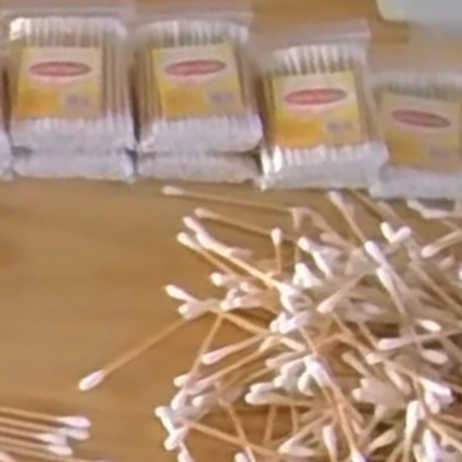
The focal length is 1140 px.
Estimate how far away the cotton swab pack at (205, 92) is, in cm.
56.5
